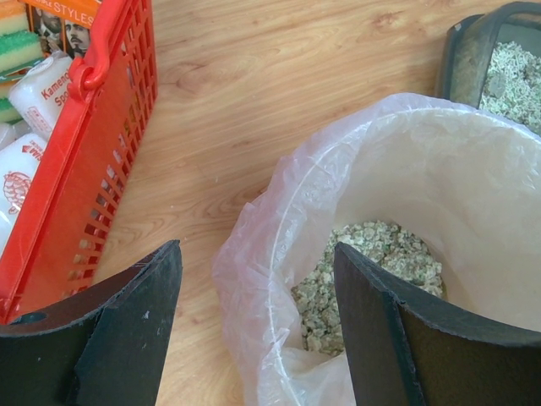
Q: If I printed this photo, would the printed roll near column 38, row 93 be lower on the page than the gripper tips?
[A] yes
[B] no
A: [B] no
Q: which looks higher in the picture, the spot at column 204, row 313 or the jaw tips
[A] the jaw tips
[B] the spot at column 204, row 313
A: [A] the jaw tips
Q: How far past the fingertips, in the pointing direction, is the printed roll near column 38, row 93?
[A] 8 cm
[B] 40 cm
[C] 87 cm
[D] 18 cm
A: [D] 18 cm
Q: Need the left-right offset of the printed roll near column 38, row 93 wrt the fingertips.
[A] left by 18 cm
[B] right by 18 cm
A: [A] left by 18 cm
